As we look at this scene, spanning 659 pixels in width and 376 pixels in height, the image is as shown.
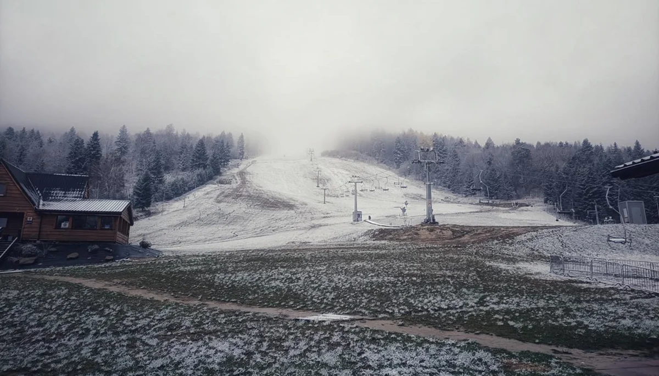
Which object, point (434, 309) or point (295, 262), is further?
point (295, 262)

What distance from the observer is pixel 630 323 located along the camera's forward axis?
13.0m

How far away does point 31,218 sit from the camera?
38.1 m

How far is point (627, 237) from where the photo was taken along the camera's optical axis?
36719mm

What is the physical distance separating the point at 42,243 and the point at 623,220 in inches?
2625

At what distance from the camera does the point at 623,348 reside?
11.1 metres

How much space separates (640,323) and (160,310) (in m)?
19.5

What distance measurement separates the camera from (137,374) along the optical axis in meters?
10.2

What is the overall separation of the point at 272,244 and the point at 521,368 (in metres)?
45.3

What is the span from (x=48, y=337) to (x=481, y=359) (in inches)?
604

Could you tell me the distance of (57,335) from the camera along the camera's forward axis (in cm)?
1372

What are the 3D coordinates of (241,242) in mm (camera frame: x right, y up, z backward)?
(-14242, -8785, -57719)

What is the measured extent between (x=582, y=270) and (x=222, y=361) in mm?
24331

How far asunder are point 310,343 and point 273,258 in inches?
816

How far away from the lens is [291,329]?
1367 centimetres

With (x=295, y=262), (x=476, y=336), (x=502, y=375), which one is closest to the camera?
(x=502, y=375)

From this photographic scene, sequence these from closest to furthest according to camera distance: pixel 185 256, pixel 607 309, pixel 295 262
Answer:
pixel 607 309 < pixel 295 262 < pixel 185 256

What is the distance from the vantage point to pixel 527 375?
9180mm

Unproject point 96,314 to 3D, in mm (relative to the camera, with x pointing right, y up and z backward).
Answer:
(-10489, -5696, -16109)

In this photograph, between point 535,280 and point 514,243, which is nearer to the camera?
point 535,280

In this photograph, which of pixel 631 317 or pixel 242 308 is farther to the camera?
pixel 242 308

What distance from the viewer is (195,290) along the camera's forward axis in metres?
21.2

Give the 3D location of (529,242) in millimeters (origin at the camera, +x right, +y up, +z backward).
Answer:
(22144, -6031, -39625)
